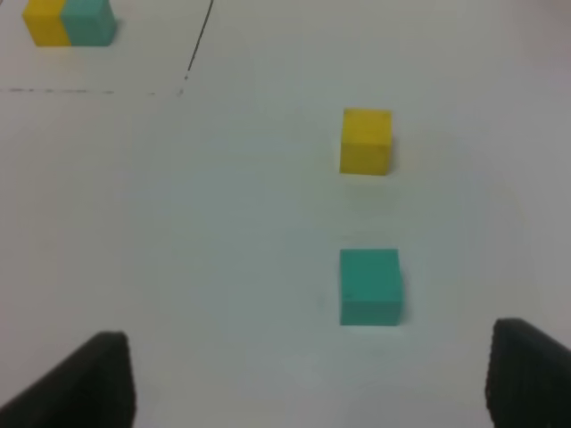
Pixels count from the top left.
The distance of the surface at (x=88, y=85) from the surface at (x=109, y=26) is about 8.5 centimeters.
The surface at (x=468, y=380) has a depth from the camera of 35.1 centimeters.
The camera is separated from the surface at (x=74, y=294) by 40.5 centimeters.
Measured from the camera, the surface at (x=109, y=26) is 60.0 centimeters away.
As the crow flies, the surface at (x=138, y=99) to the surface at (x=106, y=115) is 3.6 centimeters.
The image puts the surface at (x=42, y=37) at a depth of 59.4 centimeters.
